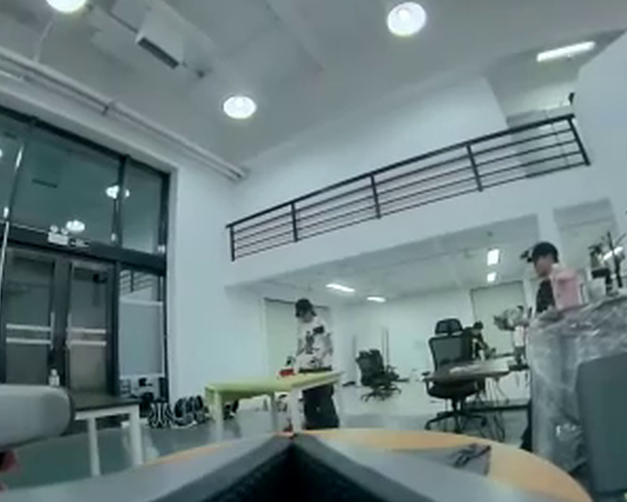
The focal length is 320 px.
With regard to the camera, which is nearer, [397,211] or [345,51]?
[397,211]

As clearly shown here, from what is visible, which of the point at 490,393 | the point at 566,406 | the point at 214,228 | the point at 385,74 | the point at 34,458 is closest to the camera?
the point at 566,406

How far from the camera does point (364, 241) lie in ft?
15.678

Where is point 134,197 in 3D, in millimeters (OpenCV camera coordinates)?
(-3139, -1000, 5128)

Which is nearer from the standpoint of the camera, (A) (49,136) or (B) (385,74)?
(A) (49,136)

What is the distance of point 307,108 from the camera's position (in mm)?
5795

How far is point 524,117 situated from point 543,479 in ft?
23.072

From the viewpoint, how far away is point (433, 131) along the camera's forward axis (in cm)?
477.3

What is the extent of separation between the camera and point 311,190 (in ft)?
18.608

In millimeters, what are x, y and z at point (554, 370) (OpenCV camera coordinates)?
(945, 441, 1035)

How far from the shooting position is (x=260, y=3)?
421.9cm

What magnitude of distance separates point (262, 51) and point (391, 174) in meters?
3.055

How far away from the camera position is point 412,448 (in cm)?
75.0

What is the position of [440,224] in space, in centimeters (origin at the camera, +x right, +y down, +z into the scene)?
(172.9, -37.6, 424.7)

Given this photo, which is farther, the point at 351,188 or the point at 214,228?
the point at 214,228

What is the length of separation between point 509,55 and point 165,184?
6.371 m

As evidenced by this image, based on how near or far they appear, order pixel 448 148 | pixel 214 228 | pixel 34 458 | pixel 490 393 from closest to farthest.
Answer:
1. pixel 34 458
2. pixel 490 393
3. pixel 448 148
4. pixel 214 228

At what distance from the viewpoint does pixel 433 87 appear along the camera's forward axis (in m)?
4.933

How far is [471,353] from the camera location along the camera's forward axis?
11.238 feet

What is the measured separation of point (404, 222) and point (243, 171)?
12.124 ft

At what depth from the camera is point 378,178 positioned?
502.6 cm

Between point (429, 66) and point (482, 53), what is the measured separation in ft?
2.844

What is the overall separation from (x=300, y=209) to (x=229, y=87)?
105.12 inches
